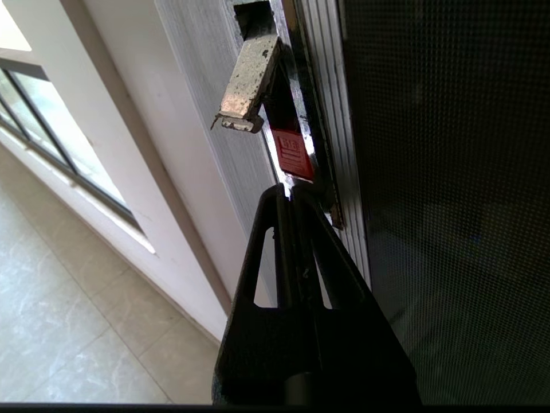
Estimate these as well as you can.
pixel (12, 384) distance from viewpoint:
1698 millimetres
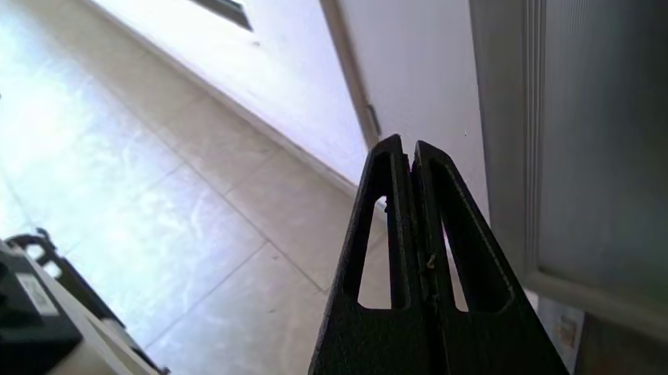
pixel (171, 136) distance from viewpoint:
2121 millimetres
